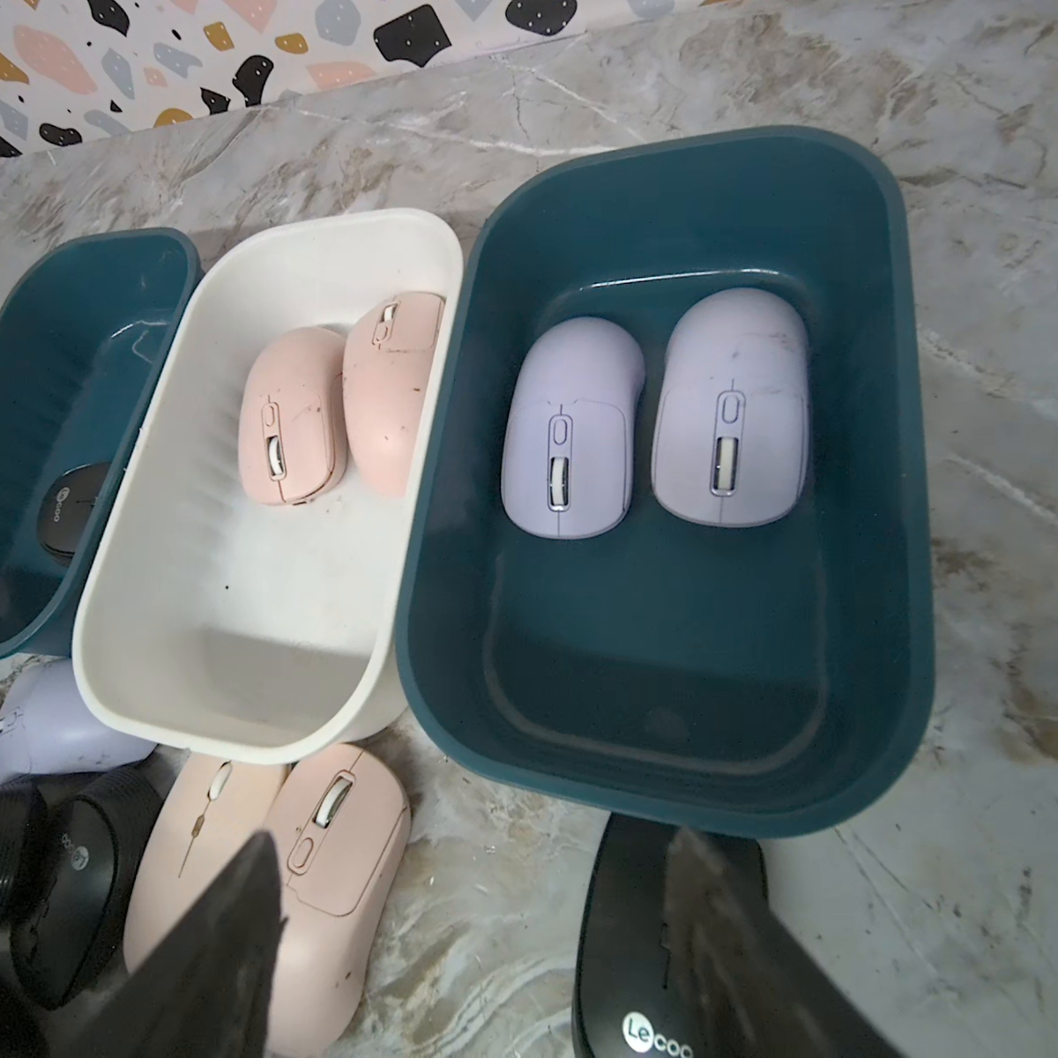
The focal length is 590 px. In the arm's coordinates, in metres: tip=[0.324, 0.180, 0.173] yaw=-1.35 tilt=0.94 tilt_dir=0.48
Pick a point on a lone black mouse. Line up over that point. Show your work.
Lone black mouse: at (640, 963)
Where the gripper would land: (605, 841)
Gap right in the image ~ 0.009 m
Gap up in the image ~ -0.032 m
Image right, in the arm's axes = (cos(yaw), sin(yaw)) = (cos(-1.35), sin(-1.35)) = (0.219, -0.976)
Image up, in the arm's axes = (-sin(yaw), cos(yaw)) = (0.976, 0.219)
Move = gap right * image right + gap up * image up = 0.009 * (0.219, -0.976) + (-0.032) * (0.976, 0.219) = (-0.029, -0.016) m
Goal = tip + move = (0.324, 0.180) + (-0.029, -0.016) = (0.295, 0.164) m
Length of the move = sqrt((-0.029)**2 + (-0.016)**2) = 0.033 m
Lined up already (within 0.02 m)? 0.033 >= 0.02, so no
